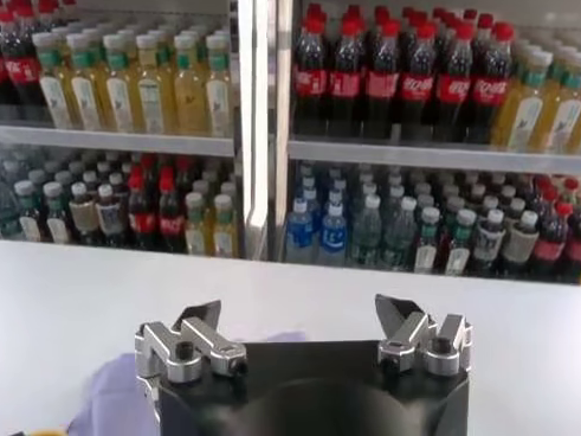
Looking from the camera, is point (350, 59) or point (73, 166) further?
point (73, 166)

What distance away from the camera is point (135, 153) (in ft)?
3.616

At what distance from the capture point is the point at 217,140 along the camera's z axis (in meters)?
0.829

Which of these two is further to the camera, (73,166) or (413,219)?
(73,166)

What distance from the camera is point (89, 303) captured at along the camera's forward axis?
301 millimetres

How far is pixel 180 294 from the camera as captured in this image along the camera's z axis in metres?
0.313

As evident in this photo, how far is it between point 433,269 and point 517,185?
0.315 m

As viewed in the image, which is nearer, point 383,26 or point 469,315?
point 469,315

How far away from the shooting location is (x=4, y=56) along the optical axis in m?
0.817

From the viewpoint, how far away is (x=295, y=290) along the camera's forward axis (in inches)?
12.64

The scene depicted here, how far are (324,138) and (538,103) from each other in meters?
0.424

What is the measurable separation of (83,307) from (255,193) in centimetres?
49.7

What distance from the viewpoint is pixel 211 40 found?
77.9 centimetres

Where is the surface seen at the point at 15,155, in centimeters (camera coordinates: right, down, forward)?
(-75.3, -17.0, 107.0)

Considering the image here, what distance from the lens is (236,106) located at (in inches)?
28.33

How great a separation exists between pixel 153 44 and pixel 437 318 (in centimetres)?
76.5

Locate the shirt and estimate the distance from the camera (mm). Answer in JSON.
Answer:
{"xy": [105, 392], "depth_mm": 233}

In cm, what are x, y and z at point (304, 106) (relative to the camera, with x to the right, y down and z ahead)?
(2.9, -23.0, 80.9)
